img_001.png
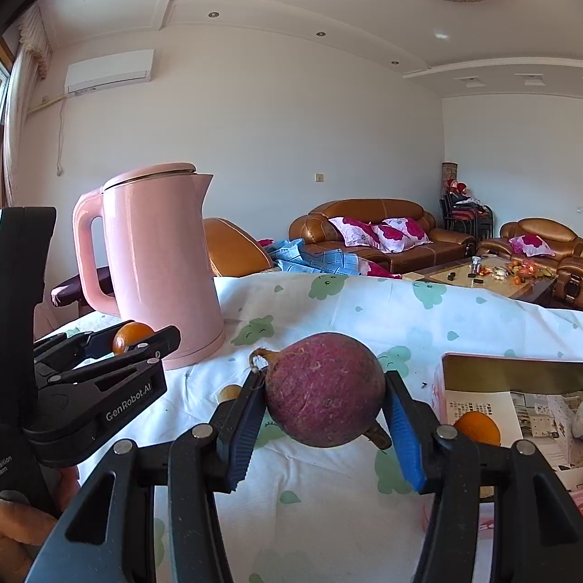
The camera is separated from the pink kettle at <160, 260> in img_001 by two hundred sixty-one millimetres.
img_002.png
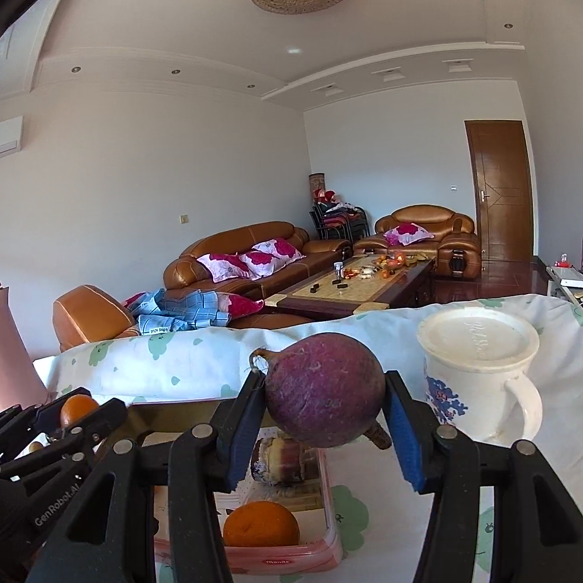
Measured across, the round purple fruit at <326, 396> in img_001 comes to forty-six millimetres.
